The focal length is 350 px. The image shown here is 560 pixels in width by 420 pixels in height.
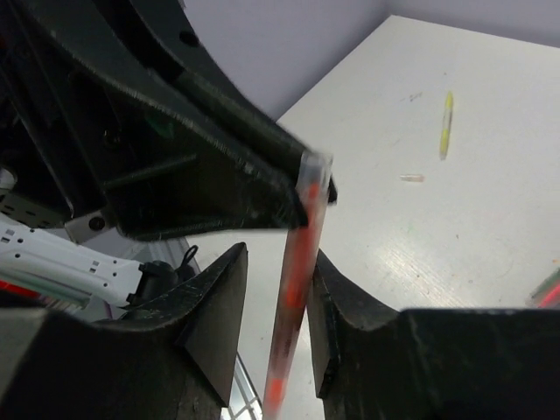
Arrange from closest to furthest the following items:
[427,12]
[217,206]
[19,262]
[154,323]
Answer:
[154,323], [217,206], [19,262], [427,12]

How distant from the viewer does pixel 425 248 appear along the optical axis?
18.77 inches

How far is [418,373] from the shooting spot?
0.100 feet

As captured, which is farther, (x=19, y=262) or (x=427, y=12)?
(x=427, y=12)

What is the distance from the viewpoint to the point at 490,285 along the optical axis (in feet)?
1.356

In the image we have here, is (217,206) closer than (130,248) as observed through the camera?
Yes

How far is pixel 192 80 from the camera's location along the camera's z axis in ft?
0.357

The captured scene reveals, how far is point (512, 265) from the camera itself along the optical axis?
413mm

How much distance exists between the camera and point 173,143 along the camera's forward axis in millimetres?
111

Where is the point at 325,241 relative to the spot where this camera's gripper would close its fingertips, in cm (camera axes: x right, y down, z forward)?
(6.8, 3.7, 41.8)

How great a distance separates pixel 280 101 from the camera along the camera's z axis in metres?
0.822

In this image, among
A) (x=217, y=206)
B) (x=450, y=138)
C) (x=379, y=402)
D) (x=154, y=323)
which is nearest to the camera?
(x=379, y=402)

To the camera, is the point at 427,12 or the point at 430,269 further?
the point at 427,12

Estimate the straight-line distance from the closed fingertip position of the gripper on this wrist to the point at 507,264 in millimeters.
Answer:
387

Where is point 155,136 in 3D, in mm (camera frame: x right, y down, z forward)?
(-45, -25, 118)

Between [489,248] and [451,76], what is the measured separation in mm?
342

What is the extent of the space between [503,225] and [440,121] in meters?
0.216

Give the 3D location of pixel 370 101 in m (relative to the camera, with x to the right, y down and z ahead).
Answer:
(0.167, -0.212, 0.683)

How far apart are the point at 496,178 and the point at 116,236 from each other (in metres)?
0.775

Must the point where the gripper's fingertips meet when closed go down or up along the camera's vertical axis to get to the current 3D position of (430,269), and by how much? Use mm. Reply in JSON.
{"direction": "down", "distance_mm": 63}

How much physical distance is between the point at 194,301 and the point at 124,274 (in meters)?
0.473

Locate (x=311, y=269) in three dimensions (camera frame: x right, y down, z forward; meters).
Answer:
(0.008, 0.020, 0.111)

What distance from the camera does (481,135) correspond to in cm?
52.3

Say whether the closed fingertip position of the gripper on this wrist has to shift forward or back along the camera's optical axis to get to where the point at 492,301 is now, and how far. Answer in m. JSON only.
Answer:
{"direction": "forward", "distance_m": 0.255}

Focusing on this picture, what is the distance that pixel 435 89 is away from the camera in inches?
24.26

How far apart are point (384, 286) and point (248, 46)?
54.8 cm

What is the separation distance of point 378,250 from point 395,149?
0.191 m
